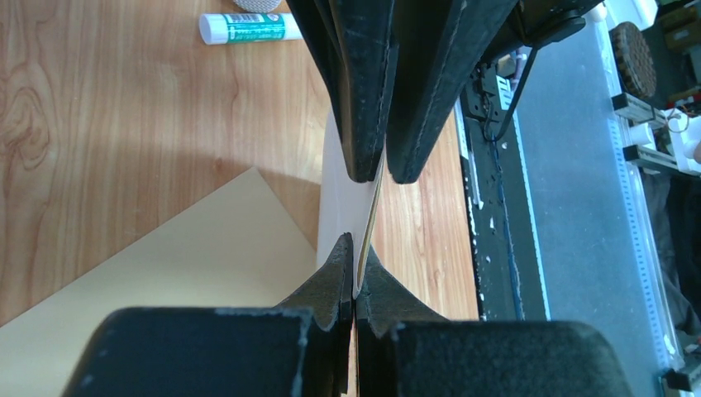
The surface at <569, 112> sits 0.594m from the camera.
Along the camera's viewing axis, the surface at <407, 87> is 0.089m out.
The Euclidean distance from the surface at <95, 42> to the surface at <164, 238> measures 0.127m.
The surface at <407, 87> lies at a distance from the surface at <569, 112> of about 0.623m.
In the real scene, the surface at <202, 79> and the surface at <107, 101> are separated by 0.061m, point to point.
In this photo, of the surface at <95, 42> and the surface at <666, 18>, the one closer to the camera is the surface at <95, 42>.
